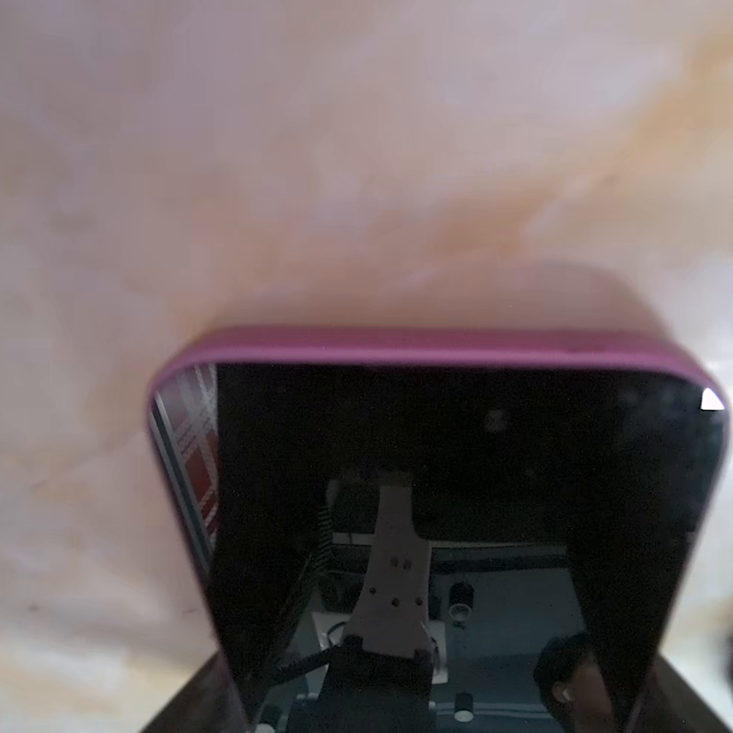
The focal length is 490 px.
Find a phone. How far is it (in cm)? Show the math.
Location: (442, 496)
Opposite edges: (202, 584), (676, 584)
Size in the image = 676 - 202 = 474 px
True size ≈ 7.3 cm
Distance from the camera = focal length * true size / size in the image = 490 * 7.3 / 474 = 7.5 cm
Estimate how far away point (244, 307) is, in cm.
6.4
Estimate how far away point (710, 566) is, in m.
0.08
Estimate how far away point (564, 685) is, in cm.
8.7
